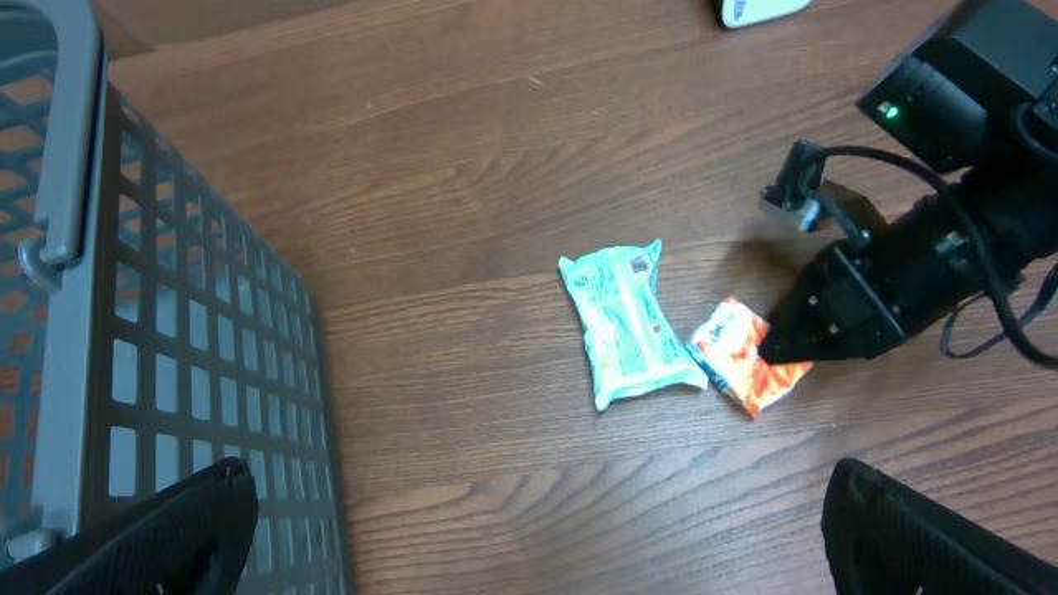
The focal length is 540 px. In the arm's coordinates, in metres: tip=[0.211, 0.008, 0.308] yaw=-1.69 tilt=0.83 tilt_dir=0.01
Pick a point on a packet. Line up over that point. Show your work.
Packet: at (640, 361)
Spot straight below the gripper: (589, 501)
Error right in the image ~ 0.040 m
Error up in the image ~ 0.096 m
Image right, in the arm's axes = (cos(yaw), sin(yaw)) = (cos(-1.69), sin(-1.69)) = (-0.119, -0.993)
Image up, in the arm's axes = (-sin(yaw), cos(yaw)) = (0.993, -0.119)
Move = error right * image right + error up * image up = 0.040 * (-0.119, -0.993) + 0.096 * (0.993, -0.119) = (0.091, -0.051) m
Target = tip + move = (0.211, 0.008) + (0.091, -0.051) = (0.302, -0.043) m
Distance to move = sqrt(0.091**2 + (-0.051)**2) = 0.104 m
Lined up before the move (within 0.02 m)? 0.104 >= 0.02, so no
